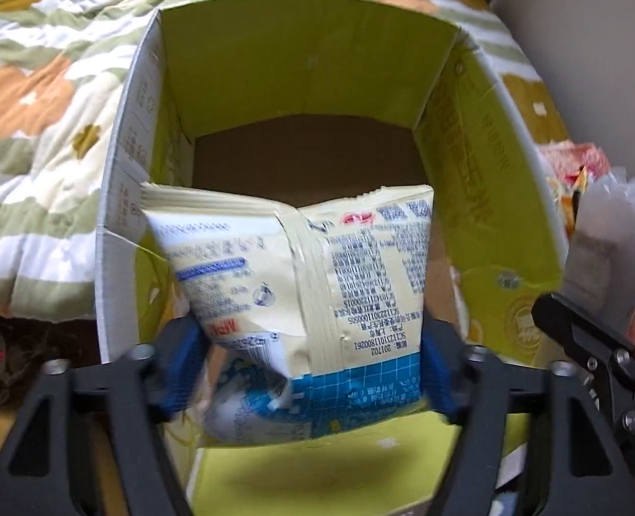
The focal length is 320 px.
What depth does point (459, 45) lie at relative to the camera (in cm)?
20.3

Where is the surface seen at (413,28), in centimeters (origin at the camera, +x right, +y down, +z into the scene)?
(7.9, -17.9, 19.3)

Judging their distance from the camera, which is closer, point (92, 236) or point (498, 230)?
point (498, 230)

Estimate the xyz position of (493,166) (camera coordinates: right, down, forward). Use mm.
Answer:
(137, -66, 208)

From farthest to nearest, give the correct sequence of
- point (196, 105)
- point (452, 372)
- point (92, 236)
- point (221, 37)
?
point (92, 236), point (196, 105), point (221, 37), point (452, 372)

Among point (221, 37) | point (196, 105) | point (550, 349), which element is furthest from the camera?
point (196, 105)

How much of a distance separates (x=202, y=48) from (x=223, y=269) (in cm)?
17.3

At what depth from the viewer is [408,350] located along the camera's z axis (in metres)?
0.090

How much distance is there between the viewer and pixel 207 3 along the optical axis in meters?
0.141

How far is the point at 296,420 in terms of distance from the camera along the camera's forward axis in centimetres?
9.0

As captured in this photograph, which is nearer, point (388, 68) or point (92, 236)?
point (388, 68)

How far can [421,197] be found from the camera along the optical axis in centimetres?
10.2

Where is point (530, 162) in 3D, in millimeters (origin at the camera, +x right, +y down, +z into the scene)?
(152, -62, 178)

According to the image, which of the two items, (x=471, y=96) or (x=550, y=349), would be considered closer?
(x=550, y=349)

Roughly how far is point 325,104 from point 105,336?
0.822 ft

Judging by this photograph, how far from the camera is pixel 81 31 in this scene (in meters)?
0.416

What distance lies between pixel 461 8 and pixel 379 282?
1.109 metres

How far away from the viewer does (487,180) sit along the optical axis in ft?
0.713

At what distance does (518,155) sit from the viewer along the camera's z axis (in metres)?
0.185

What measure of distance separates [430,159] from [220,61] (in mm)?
206

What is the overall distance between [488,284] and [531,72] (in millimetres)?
918

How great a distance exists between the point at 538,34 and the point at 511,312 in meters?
1.180

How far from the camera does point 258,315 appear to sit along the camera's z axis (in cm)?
8.6
